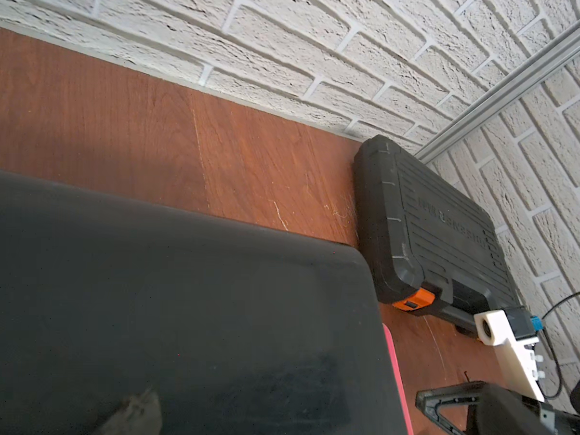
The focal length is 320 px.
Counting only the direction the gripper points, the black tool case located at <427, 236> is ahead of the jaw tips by 14.4 inches.
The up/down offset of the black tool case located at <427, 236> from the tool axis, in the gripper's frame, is 6.5 inches down.
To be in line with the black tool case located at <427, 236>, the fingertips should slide 6.3 inches right.
